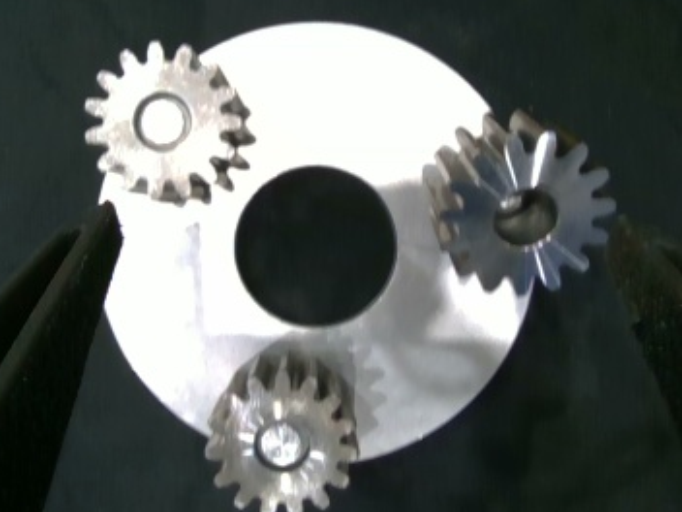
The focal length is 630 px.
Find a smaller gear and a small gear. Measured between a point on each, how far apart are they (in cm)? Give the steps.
Smaller gear: pixel (171, 134), depth ≈ 16.7 cm
Small gear: pixel (520, 208), depth ≈ 15.4 cm
Gap in the image plane ≈ 9.1 cm
Depth gap = 16.7 - 15.4 = 1.3 cm
Straight-line distance = √(gap in the image plane² + depth gap²) = √(9.1² + 1.3²) = 9.2 cm
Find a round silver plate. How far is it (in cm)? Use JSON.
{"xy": [357, 103], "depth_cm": 19.4}
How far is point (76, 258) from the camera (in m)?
0.10
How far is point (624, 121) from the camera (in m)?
0.20
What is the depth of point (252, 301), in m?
0.20
